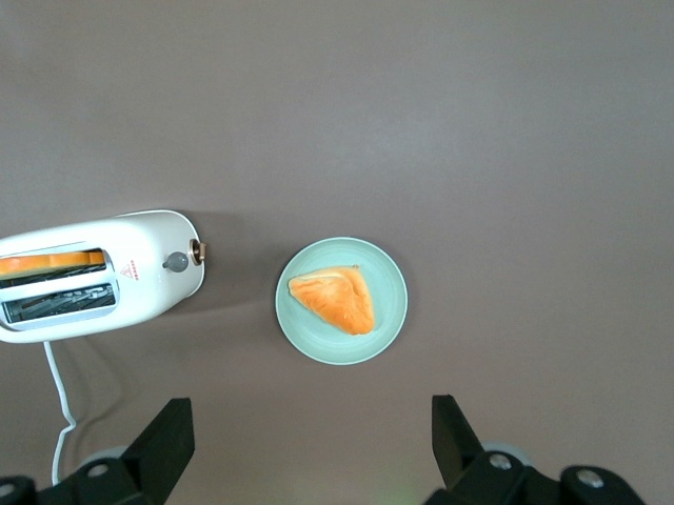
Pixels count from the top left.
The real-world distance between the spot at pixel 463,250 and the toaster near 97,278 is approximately 50.2 cm.
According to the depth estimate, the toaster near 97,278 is 46.6 cm from the camera.
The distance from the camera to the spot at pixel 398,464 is 68.1 cm.
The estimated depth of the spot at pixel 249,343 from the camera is 64.4 cm.
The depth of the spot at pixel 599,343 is 66.0 cm.
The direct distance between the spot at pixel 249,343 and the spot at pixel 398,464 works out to 32.6 cm.
